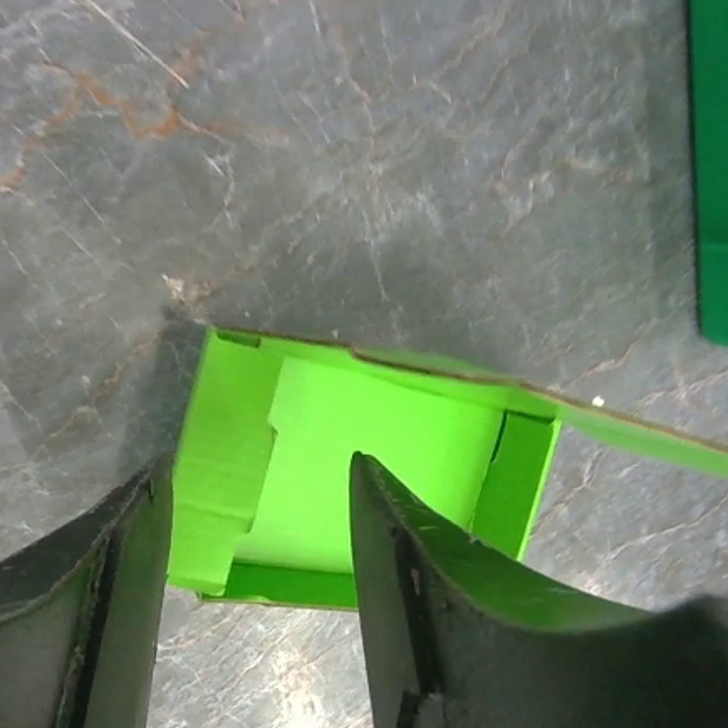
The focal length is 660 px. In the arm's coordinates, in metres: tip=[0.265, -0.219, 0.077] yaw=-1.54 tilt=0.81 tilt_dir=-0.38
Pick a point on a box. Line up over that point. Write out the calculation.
Box: at (416, 426)
Going straight down, the gripper lands at: (204, 438)
Gap right in the image ≈ 0.092 m
Gap up in the image ≈ -0.010 m
Image right, in the arm's axes = (cos(yaw), sin(yaw)) = (cos(-1.54), sin(-1.54)) = (0.031, -1.000)
Image up, in the arm's axes = (-sin(yaw), cos(yaw)) = (1.000, 0.031)
Move = gap right × image right + gap up × image up = 0.092 × (0.031, -1.000) + (-0.010) × (1.000, 0.031) = (-0.007, -0.092) m
Target = tip + move = (0.265, -0.219) + (-0.007, -0.092) = (0.258, -0.311) m
Length of the move = √((-0.007)² + (-0.092)²) = 0.092 m
Lined up already (within 0.02 m)? 0.092 ≥ 0.02, so no
